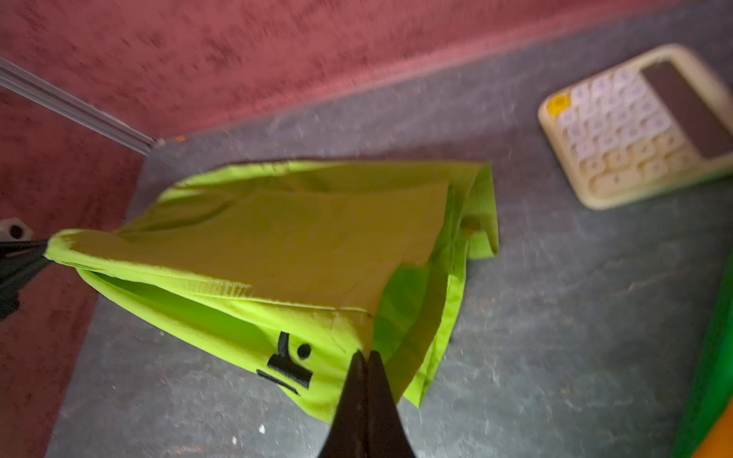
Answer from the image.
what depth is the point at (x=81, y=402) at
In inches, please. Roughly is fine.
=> 19 in
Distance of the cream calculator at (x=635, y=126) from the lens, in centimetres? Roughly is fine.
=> 24 cm
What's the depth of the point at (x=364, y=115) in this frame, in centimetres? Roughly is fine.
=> 41 cm
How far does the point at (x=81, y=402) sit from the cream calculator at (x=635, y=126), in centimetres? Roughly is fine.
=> 93 cm
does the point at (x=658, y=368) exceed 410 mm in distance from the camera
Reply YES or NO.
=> NO
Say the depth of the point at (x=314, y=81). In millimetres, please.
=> 459 mm
